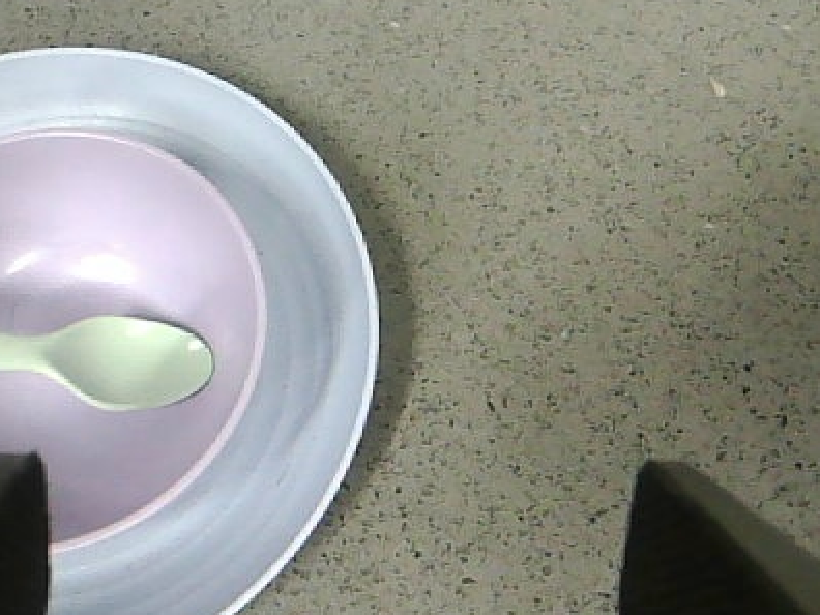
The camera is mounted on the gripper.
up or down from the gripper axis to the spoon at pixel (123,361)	down
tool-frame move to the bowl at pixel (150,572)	left 60 mm, down 129 mm, forward 160 mm
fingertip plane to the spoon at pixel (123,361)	199 mm
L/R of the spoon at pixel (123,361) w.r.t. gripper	left
